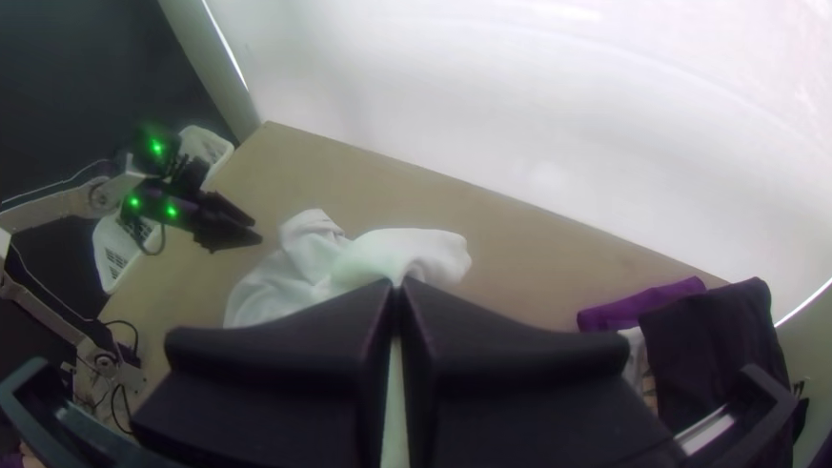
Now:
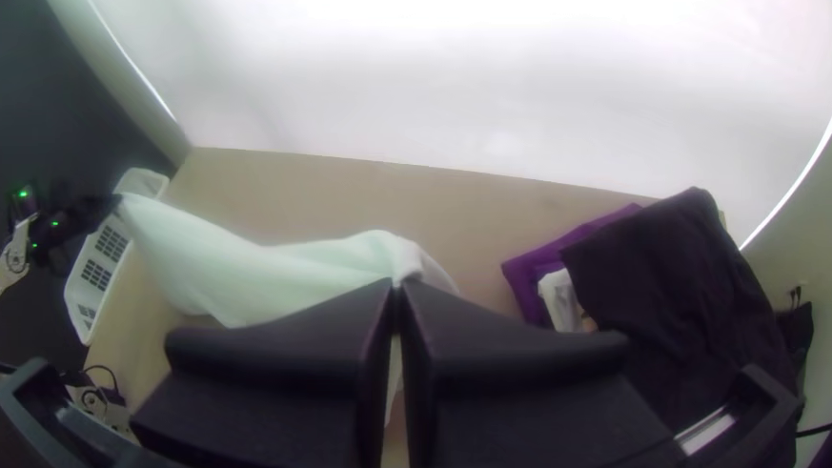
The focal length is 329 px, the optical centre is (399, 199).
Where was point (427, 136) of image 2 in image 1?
[516, 168]
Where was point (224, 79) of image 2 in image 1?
[315, 62]
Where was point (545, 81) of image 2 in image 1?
[643, 144]
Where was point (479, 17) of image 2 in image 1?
[601, 69]
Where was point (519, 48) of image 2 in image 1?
[629, 107]
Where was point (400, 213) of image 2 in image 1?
[486, 243]
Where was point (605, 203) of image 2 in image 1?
[671, 271]
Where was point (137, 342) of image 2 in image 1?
[170, 307]
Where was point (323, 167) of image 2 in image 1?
[411, 177]
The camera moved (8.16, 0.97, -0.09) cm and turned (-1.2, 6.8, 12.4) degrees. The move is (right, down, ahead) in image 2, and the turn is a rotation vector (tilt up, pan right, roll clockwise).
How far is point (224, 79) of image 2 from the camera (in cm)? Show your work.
Match in image 1: (315, 62)
Lens distortion: too large to triangulate
Depth ≈ 71.8 cm
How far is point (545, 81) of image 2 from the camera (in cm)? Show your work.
Match in image 1: (643, 144)
Lens distortion: too large to triangulate
Depth ≈ 44.7 cm
